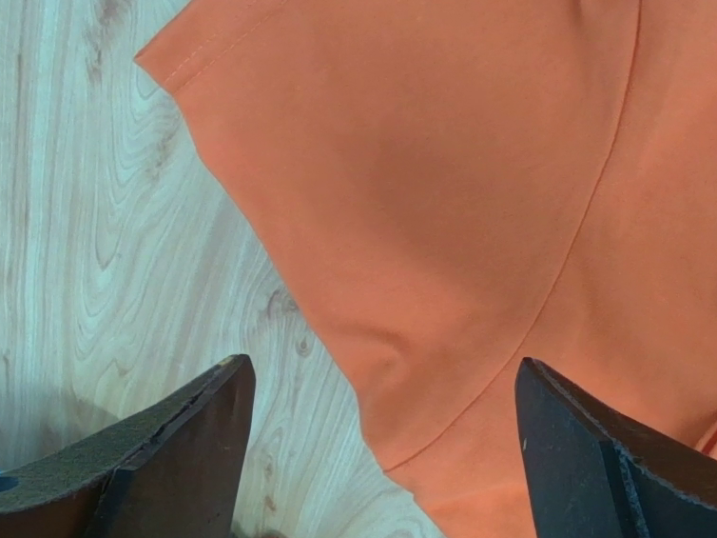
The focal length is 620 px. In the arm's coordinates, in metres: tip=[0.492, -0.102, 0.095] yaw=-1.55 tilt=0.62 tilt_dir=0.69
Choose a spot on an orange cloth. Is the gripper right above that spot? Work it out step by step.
Orange cloth: at (605, 161)
Going straight down, the gripper lands at: (479, 272)
Offset right in the picture ≈ 0.037 m
Offset up in the picture ≈ 0.041 m
Picture right, in the arm's axes = (cos(yaw), sin(yaw)) = (cos(-1.55), sin(-1.55)) = (0.021, -1.000)
Picture up, in the arm's axes = (-sin(yaw), cos(yaw)) = (1.000, 0.021)
Move = offset right × picture right + offset up × picture up = 0.037 × (0.021, -1.000) + 0.041 × (1.000, 0.021) = (0.042, -0.036) m
Target = tip + move = (0.492, -0.102) + (0.042, -0.036) = (0.534, -0.138) m
Distance to move = √(0.042² + (-0.036)²) = 0.055 m
Lined up (within 0.02 m)? 0.055 ≥ 0.02, so no
